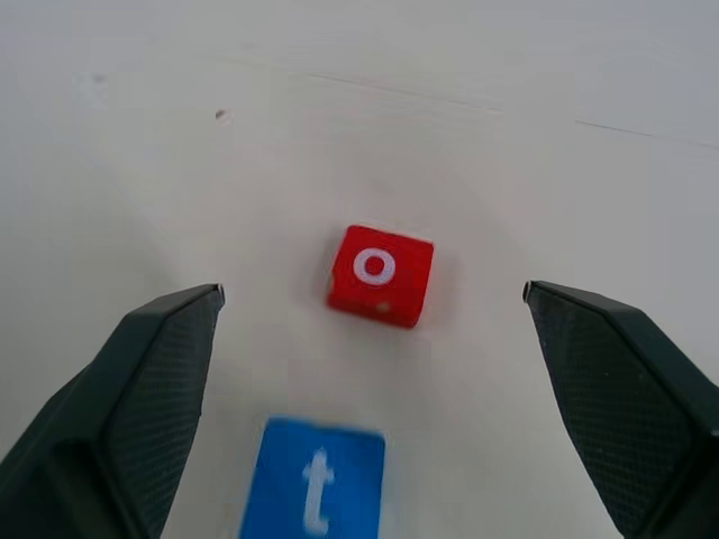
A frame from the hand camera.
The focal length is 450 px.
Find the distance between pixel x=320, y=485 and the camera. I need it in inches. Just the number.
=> 4.3
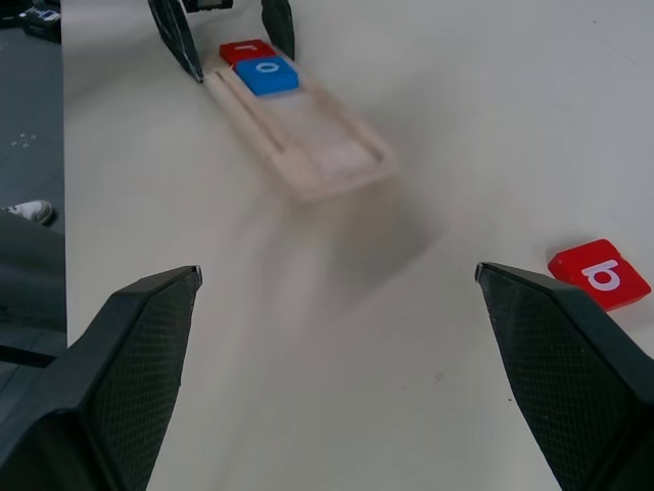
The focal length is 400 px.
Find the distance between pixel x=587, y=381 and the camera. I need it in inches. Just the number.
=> 2.5
